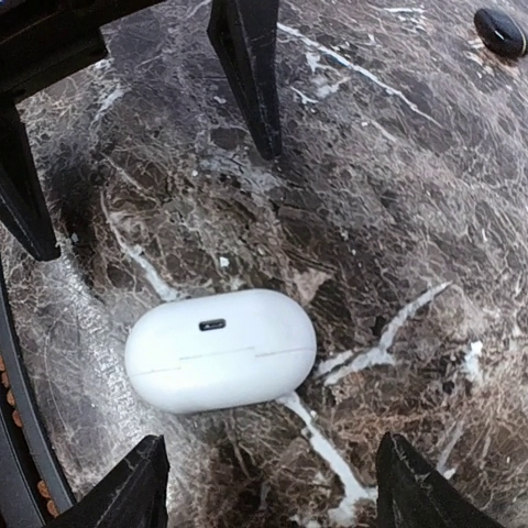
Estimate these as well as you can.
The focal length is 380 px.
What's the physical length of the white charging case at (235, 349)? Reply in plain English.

My estimate is 0.065 m.

